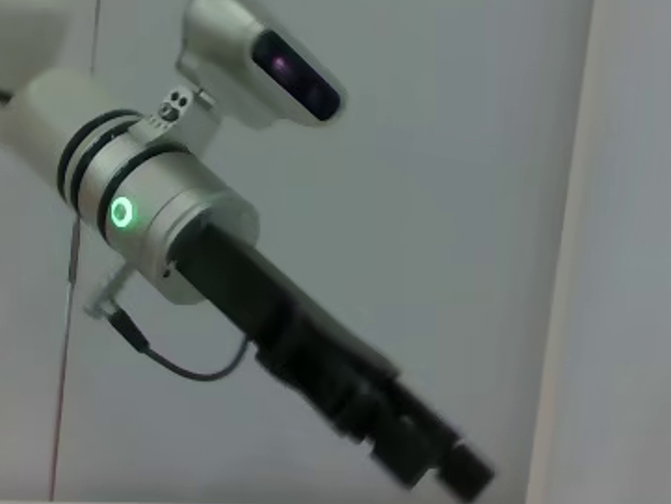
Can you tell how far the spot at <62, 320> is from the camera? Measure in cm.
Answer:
75.8 cm
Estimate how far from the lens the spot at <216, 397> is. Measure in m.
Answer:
0.810 m
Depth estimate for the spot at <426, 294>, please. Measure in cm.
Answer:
85.2 cm
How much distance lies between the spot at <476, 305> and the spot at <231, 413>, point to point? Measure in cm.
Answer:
20.4 cm
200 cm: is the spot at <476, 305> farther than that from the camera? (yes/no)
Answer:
No
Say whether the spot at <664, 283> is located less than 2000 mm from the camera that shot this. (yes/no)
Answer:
Yes
